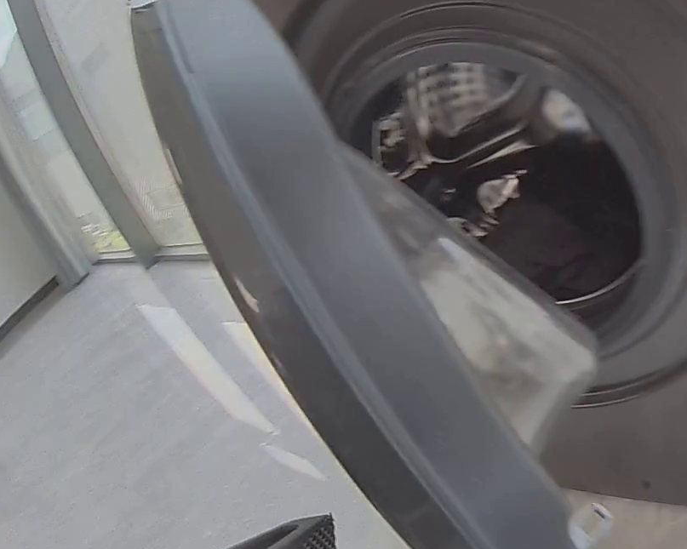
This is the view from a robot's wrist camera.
### From the camera's point of view, is pixel x=371, y=39 or pixel x=266, y=481 farther away? Format: JSON
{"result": "pixel x=266, y=481"}

### Compute the depth of pixel x=229, y=367 in camera coordinates. (Unit: inches) Format: JSON
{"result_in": 52.1}

### Looking from the camera, how much further away is pixel x=618, y=469 than pixel x=619, y=83 in inches? Format: JSON
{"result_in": 9.1}

